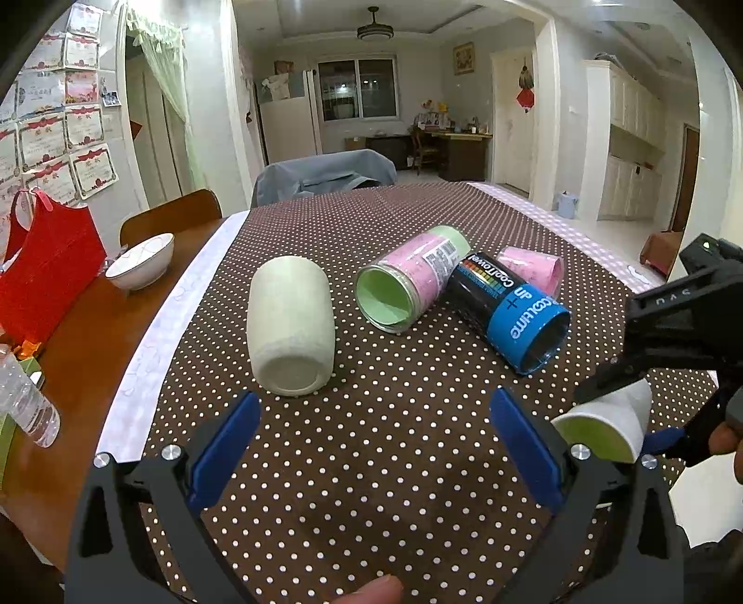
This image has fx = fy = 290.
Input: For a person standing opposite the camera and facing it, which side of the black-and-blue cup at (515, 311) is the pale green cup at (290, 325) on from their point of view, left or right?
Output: Right
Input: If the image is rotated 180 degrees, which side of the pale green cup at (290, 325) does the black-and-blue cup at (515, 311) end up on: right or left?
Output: Left
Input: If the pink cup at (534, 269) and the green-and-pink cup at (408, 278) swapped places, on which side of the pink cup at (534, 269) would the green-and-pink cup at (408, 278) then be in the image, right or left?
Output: Right
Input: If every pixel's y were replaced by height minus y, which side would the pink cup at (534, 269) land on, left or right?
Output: Right
